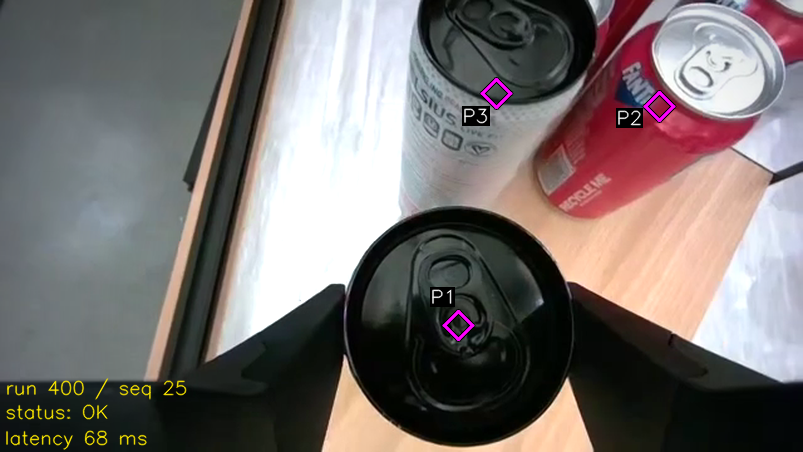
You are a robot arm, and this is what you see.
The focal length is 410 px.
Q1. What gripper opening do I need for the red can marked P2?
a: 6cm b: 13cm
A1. a

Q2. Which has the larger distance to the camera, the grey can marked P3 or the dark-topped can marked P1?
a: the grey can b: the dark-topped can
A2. a

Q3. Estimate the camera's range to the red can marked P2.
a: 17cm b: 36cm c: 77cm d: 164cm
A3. a

